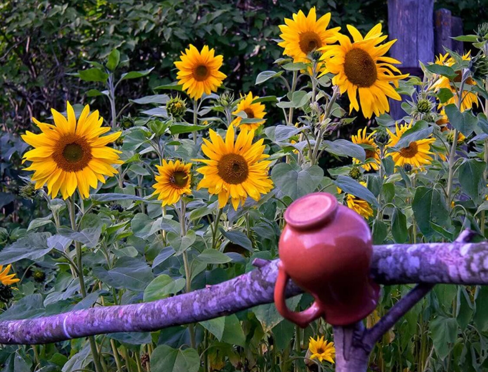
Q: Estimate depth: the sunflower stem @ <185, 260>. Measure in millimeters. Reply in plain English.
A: The camera sees the sunflower stem @ <185, 260> at a depth of 2247 mm.
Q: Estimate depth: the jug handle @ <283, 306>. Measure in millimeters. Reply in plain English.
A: The camera sees the jug handle @ <283, 306> at a depth of 1489 mm.
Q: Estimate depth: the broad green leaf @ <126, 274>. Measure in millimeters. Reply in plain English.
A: The camera sees the broad green leaf @ <126, 274> at a depth of 2258 mm.
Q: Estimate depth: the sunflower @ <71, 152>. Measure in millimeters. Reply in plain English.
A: The camera sees the sunflower @ <71, 152> at a depth of 2323 mm.
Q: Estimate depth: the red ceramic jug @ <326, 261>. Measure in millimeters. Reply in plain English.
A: The camera sees the red ceramic jug @ <326, 261> at a depth of 1446 mm.
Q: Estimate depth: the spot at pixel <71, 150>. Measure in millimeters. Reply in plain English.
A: The camera sees the spot at pixel <71, 150> at a depth of 2328 mm.
